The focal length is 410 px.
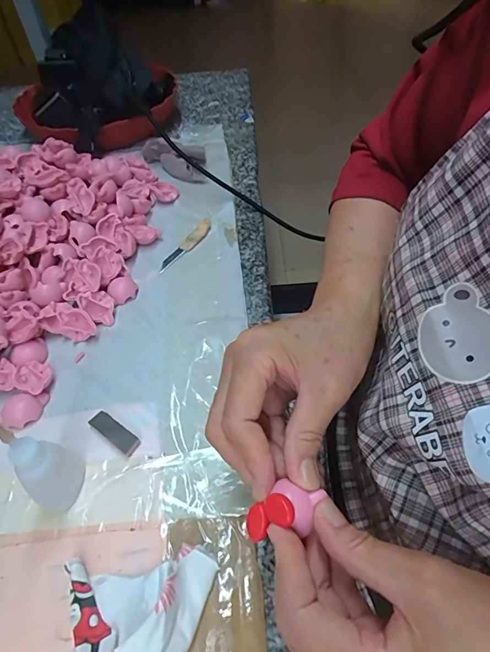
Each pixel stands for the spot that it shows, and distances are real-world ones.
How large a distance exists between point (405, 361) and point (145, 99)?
1.881 ft

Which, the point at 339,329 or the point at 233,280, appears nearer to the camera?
the point at 339,329

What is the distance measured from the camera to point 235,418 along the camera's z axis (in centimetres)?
20.9

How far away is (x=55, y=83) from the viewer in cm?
68.2

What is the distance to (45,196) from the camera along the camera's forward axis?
1.468 feet

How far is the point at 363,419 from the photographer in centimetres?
23.5

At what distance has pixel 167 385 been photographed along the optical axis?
0.325m

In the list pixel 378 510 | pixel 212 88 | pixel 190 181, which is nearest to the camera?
pixel 378 510

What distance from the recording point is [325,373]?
0.220m

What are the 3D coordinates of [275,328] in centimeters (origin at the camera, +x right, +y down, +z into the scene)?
(1.7, 0.1, 22.6)

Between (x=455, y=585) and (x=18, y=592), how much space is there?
239 millimetres

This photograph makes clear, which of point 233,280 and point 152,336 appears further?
point 233,280

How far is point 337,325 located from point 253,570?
153mm

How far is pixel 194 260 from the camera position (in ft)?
1.405

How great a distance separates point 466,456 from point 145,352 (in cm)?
25.3

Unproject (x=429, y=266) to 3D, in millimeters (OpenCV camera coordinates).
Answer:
(99, -32, 219)

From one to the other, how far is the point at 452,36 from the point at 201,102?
556mm

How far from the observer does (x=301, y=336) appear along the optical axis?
22.6 cm

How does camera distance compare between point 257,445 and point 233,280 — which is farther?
point 233,280

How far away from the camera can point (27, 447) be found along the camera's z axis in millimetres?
233

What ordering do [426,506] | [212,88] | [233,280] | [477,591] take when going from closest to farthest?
[477,591]
[426,506]
[233,280]
[212,88]

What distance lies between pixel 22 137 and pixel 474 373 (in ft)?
2.561

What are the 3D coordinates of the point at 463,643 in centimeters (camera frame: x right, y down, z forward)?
(7.7, 11.3, 14.5)
